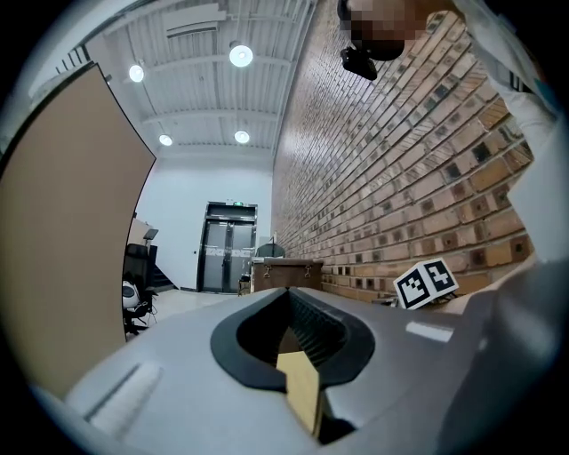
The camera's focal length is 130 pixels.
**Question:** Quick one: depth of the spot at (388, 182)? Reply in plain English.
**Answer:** It's 46 centimetres away.

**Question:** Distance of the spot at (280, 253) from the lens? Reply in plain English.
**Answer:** Roughly 217 centimetres from the viewpoint.

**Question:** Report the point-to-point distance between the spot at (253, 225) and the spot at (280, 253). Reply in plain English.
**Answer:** Roughly 268 centimetres in a straight line.

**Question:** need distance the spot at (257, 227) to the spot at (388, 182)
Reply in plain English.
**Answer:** approx 432 centimetres

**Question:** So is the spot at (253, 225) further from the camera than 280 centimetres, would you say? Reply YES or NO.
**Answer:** YES

